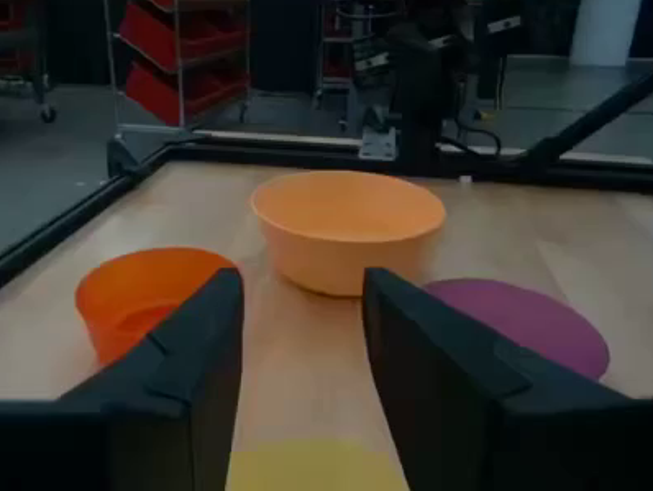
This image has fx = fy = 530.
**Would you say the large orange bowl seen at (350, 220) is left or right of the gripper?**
Relative to my fingers, the large orange bowl seen at (350, 220) is on my right.

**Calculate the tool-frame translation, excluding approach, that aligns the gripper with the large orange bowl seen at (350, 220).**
To line the gripper up with the large orange bowl seen at (350, 220) in its own frame, it should move 7.8 centimeters to the right and 14.8 centimeters down.

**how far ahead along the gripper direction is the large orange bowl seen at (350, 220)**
The axial distance from the jaws to the large orange bowl seen at (350, 220) is 40.3 centimeters.

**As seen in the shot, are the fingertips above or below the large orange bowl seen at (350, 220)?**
In the shot, the fingertips are below the large orange bowl seen at (350, 220).

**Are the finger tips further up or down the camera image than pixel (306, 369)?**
The finger tips are further up in the camera image.

